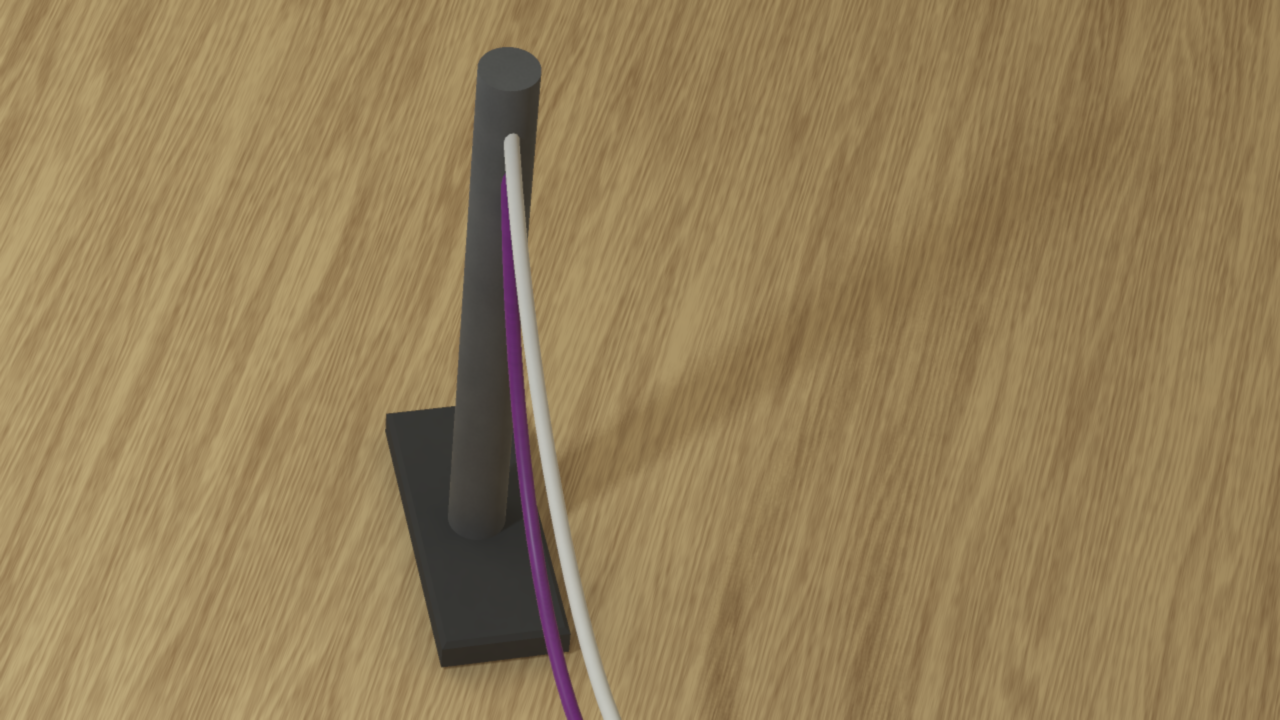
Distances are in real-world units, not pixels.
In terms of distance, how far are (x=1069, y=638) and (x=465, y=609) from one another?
0.783 feet

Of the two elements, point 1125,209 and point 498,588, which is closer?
point 498,588

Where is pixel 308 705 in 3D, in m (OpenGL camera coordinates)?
(-0.126, -0.132, -1.610)

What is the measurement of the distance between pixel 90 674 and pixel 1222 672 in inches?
17.31

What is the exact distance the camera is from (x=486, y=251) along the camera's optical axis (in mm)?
1535

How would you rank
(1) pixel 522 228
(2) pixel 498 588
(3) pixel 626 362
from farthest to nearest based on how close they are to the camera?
(3) pixel 626 362, (2) pixel 498 588, (1) pixel 522 228

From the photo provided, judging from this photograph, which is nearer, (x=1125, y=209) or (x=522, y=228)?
(x=522, y=228)

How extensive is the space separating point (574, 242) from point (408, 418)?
136mm

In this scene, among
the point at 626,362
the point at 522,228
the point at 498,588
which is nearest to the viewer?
the point at 522,228

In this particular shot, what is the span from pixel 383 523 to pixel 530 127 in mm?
241

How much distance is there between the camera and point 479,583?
163.8 centimetres

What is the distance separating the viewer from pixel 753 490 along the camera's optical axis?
1701 millimetres

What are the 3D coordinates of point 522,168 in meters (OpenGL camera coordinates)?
(-0.042, 0.068, -1.507)

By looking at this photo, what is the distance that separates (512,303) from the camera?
152.7 cm

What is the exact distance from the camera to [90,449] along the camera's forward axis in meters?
1.689

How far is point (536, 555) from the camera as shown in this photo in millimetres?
1534

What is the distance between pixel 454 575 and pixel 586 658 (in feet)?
0.658

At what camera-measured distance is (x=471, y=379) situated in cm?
158.8

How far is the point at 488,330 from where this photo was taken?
156.5 cm

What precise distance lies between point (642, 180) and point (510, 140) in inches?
12.93

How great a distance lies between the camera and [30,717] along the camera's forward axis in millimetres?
1596

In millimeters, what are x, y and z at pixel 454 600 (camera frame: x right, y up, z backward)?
(-72, -93, -1631)

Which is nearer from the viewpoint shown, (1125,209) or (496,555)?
(496,555)
